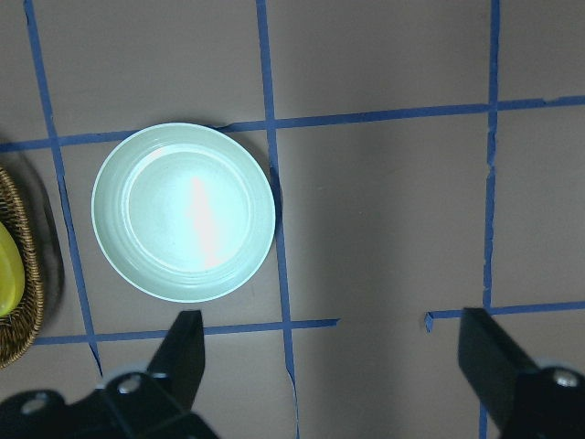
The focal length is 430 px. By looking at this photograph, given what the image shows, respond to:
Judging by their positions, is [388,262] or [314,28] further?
[388,262]

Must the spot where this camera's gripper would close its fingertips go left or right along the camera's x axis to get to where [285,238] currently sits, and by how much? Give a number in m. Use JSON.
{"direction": "left", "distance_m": 0.028}

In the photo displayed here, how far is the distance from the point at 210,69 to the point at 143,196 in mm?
156

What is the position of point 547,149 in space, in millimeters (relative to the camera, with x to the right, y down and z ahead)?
(273, -75, 470)

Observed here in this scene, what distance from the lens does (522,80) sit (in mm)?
455

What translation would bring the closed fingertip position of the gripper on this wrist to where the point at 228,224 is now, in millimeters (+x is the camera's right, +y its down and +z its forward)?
(-92, -31, 323)

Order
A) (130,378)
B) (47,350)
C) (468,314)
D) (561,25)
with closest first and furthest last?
(130,378) < (468,314) < (561,25) < (47,350)

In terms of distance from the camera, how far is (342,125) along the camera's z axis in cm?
46.5

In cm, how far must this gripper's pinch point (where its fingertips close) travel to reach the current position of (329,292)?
35.1

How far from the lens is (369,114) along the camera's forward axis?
463 millimetres

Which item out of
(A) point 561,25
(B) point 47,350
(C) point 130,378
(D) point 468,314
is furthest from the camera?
(B) point 47,350

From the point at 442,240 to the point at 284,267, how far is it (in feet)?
0.61

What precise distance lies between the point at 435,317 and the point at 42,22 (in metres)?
0.54

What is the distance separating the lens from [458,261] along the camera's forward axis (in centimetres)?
49.6

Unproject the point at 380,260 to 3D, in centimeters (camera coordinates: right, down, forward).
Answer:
(9.4, 4.9, 49.6)

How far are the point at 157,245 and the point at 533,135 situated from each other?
0.44 metres

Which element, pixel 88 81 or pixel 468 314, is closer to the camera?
pixel 468 314

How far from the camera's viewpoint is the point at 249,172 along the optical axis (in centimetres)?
46.1

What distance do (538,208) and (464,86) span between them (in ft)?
0.54

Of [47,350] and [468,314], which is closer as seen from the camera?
[468,314]

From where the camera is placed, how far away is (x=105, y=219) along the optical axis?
0.47 metres

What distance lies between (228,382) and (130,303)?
156 mm

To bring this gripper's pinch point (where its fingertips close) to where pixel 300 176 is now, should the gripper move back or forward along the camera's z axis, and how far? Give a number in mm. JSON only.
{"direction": "forward", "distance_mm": 318}

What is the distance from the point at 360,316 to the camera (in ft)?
1.68

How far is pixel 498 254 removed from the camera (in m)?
0.49

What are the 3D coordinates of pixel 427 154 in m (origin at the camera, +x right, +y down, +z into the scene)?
(0.140, -0.070, 0.471)

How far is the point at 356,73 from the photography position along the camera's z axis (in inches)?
17.87
